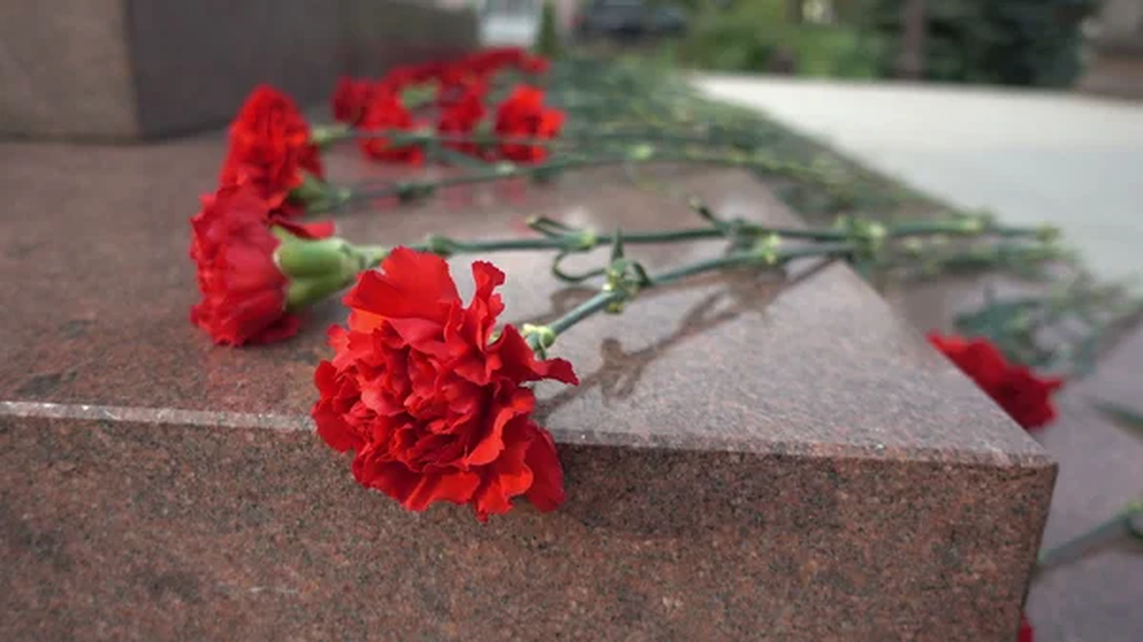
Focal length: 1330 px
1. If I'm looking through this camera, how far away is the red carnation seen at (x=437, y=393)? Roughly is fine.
31 cm.
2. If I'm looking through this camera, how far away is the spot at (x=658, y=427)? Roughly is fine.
36 cm.
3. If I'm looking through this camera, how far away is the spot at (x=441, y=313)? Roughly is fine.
32 cm.
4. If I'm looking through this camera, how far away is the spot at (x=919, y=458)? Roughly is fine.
35 cm.
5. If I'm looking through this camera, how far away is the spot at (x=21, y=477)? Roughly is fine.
36 cm.
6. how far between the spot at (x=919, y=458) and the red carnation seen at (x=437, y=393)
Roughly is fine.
13 cm.
